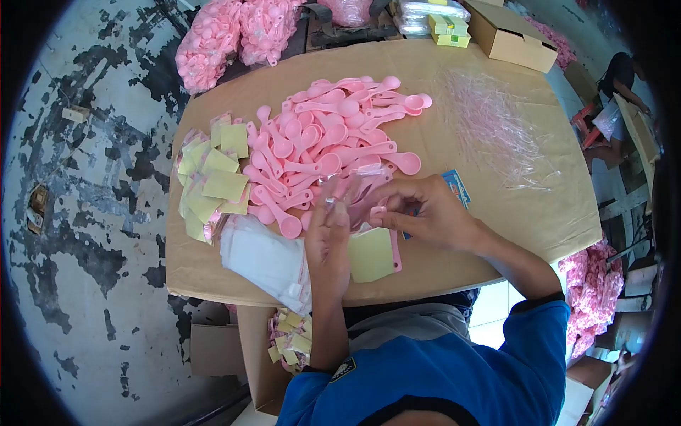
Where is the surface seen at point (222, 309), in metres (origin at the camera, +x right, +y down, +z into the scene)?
(-0.696, 0.611, 1.100)

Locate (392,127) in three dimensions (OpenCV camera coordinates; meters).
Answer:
(0.105, -0.154, 0.379)

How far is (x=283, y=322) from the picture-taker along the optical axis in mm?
929

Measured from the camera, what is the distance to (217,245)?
0.389 meters

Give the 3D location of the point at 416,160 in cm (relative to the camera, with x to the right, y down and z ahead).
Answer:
(13.2, -8.0, 33.6)

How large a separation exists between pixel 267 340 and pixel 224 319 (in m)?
0.459

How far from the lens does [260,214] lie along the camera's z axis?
374mm

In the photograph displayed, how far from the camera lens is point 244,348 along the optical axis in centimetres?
68.1

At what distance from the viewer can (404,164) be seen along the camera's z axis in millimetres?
339

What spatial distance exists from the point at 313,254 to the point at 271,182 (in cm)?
18.8

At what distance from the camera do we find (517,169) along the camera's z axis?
288 millimetres

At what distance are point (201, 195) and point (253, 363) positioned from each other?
0.752 m

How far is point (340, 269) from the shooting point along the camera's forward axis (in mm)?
222

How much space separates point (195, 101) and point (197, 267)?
0.525 m

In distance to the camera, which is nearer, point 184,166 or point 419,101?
point 419,101

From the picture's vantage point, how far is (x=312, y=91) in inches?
15.53

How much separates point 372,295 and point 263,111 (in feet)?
1.396

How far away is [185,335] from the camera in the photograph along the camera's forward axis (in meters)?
0.790

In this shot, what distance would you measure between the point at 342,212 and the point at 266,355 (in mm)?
964
